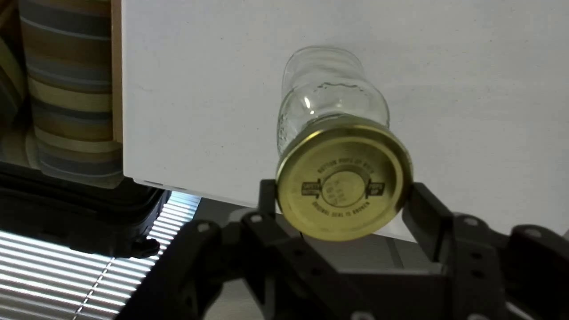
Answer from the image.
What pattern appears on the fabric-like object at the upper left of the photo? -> It bears broad horizontal stripes in muted tones of tan, brown and grey.
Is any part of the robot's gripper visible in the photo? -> Yes, it is visible.
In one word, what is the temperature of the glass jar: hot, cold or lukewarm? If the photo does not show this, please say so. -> Unknown
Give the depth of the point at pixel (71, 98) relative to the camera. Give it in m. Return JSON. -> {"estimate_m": 0.420}
